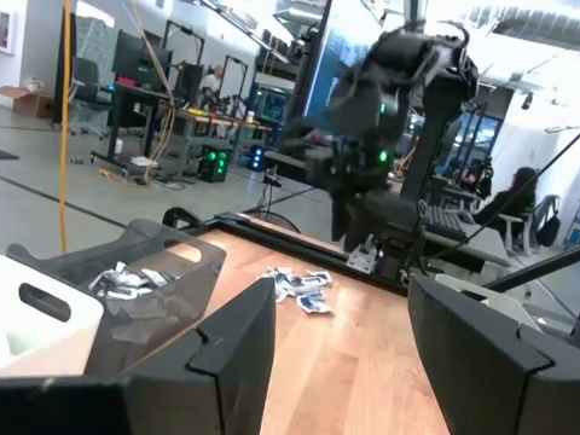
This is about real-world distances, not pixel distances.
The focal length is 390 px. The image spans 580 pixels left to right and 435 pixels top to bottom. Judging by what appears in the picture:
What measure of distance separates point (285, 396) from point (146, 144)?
15.481 ft

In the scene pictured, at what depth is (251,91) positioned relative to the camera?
5273mm

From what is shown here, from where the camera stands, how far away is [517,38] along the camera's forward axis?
4.221 metres

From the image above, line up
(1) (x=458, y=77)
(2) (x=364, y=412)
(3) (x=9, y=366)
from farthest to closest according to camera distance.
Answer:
(1) (x=458, y=77), (2) (x=364, y=412), (3) (x=9, y=366)

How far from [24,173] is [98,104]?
7.262 ft

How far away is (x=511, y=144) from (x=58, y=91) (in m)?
6.102

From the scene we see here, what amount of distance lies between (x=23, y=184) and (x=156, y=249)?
3367mm

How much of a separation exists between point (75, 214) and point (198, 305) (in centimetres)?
293.2

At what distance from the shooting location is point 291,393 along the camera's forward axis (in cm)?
39.3

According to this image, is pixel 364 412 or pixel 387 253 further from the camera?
pixel 387 253

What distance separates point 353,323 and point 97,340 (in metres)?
0.369

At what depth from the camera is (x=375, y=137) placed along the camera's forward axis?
43.3cm

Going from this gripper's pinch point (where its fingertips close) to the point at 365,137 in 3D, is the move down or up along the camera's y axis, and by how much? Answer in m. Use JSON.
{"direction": "up", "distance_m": 0.104}

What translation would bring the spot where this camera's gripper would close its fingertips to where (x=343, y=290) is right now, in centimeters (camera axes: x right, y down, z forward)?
(8.1, 10.9, 57.8)

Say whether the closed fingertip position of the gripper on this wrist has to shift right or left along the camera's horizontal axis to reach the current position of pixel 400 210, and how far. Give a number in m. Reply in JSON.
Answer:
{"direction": "right", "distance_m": 0.111}

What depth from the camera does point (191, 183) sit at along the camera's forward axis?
4.910 metres

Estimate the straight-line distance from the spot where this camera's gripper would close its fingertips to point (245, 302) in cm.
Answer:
3.2

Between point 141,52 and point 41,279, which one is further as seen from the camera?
point 141,52

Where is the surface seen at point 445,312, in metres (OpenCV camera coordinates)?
(0.033, 0.020, 0.082)

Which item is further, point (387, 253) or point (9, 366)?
point (387, 253)

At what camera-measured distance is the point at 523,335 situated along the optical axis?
0.068 meters

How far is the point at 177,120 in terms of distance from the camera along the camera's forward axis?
4750 mm

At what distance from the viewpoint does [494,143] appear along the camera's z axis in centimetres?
454.2

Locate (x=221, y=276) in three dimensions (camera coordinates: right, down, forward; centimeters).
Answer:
(-10.7, 9.2, 61.9)

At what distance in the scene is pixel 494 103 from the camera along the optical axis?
4.531 metres

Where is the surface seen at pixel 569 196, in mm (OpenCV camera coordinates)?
(3293, -249, 4453)

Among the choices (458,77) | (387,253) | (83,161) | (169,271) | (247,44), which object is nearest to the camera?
(169,271)
